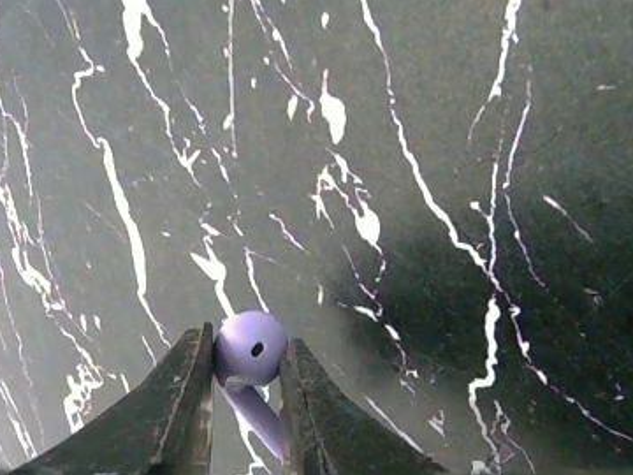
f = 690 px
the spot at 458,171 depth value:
4.7 in
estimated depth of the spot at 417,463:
3.1 in
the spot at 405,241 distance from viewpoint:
5.2 in
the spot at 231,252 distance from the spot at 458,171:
2.8 in
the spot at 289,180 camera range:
5.8 in
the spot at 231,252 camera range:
6.7 in
